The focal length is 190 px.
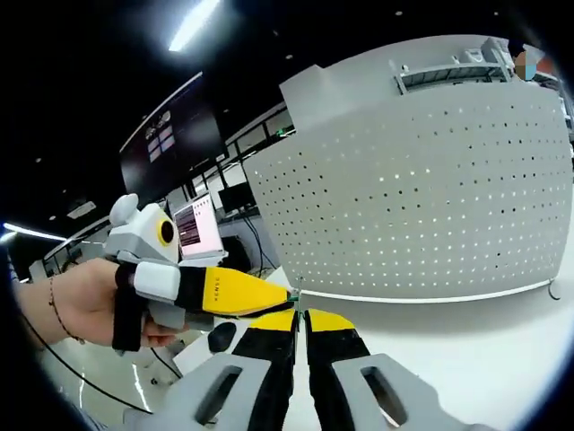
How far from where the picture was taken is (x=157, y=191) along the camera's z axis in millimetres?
590

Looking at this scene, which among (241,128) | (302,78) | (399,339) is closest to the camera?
(399,339)

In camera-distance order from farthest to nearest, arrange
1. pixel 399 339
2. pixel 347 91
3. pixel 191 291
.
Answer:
pixel 347 91, pixel 399 339, pixel 191 291

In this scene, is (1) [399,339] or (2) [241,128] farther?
(2) [241,128]

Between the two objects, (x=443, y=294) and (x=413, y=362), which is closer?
(x=413, y=362)

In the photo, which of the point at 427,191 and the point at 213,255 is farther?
the point at 213,255

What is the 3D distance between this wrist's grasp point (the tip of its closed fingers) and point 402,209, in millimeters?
219

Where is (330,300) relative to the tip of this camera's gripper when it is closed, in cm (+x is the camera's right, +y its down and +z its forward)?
(6.6, 13.7, 29.7)

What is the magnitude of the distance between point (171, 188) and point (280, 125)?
350.2cm

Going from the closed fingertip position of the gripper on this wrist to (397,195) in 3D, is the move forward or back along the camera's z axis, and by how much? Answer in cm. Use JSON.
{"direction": "forward", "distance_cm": 13.5}

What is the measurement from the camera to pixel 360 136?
0.260 metres

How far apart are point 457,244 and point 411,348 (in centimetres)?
18.7

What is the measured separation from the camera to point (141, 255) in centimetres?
11.9

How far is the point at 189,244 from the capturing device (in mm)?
745

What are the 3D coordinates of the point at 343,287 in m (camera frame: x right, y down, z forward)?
(0.102, 0.151, 0.399)

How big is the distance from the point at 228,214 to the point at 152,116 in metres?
2.500

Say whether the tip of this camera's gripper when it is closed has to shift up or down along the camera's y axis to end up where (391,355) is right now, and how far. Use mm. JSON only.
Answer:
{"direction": "down", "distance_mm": 164}

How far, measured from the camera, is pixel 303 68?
227.8cm

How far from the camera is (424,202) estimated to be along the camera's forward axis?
241 millimetres

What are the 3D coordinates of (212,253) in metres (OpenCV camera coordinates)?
(-0.335, 0.128, 0.677)

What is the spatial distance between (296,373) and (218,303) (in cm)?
27.6

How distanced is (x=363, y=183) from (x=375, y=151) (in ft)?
0.185

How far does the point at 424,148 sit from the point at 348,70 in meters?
2.856

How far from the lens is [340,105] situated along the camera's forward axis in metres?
2.364

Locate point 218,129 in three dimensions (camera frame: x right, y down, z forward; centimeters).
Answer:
(-24.2, -27.5, 49.0)

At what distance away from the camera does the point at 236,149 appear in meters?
4.388

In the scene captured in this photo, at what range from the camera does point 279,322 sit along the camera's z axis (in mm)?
84
